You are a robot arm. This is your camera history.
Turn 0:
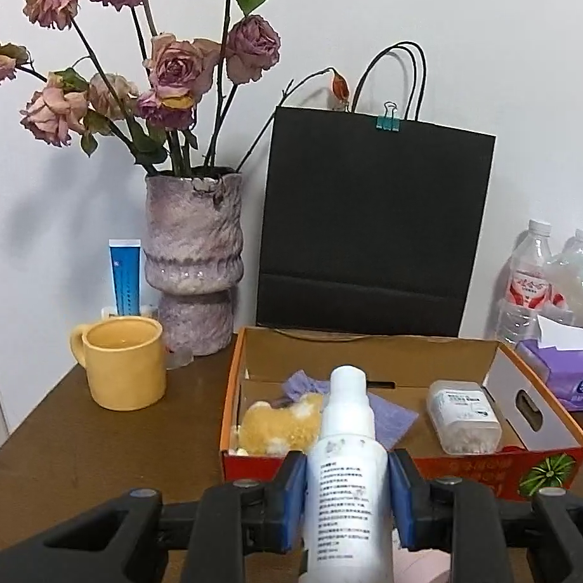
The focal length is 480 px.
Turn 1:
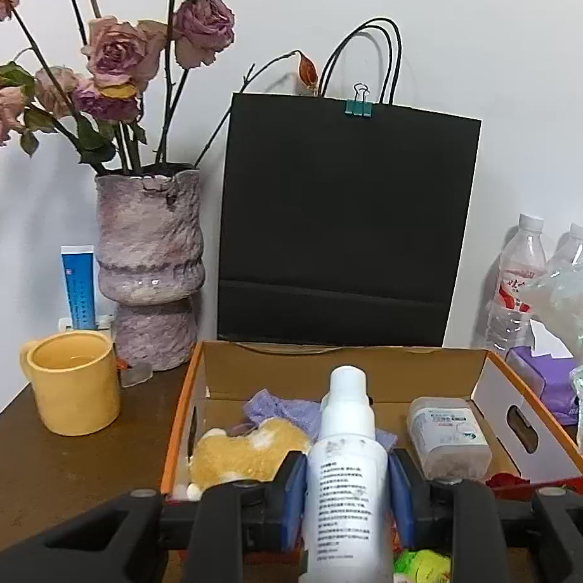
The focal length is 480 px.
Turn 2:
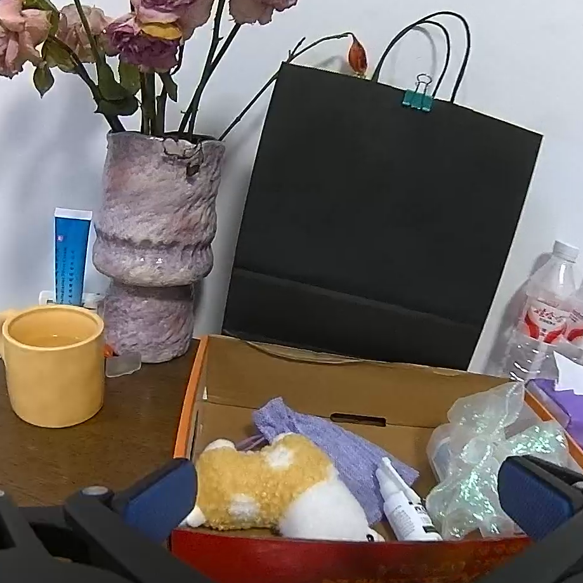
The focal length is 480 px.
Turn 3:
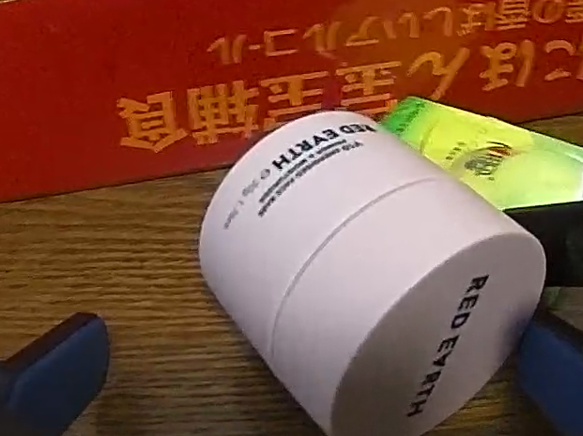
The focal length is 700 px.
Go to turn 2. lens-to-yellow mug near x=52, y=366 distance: 0.33 metres.
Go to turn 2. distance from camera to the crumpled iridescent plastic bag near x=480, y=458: 0.34 metres.
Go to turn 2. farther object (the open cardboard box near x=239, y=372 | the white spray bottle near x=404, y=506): The open cardboard box.
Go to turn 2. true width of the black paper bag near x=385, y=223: 0.26 metres.
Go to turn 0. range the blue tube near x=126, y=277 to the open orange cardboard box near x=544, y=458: 0.55 metres.
